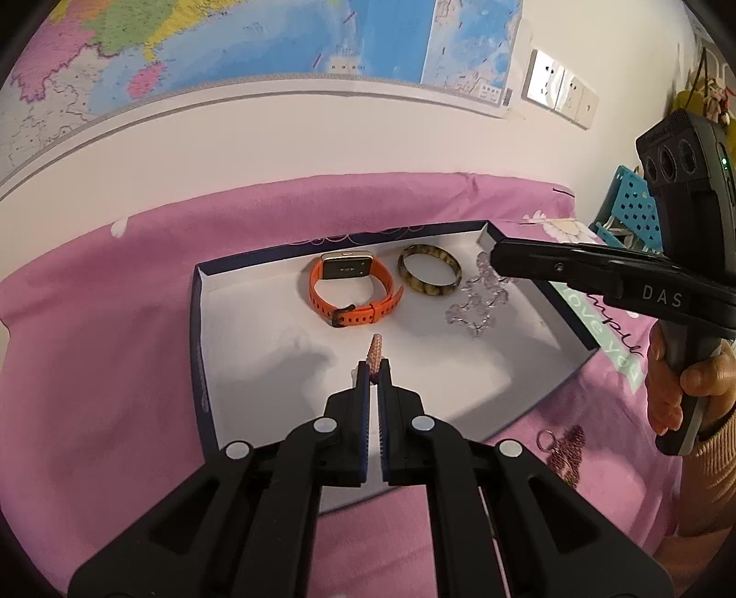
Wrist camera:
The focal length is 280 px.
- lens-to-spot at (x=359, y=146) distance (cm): 27.6
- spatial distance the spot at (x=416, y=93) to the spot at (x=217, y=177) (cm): 22.8
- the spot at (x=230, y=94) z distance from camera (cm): 18.0
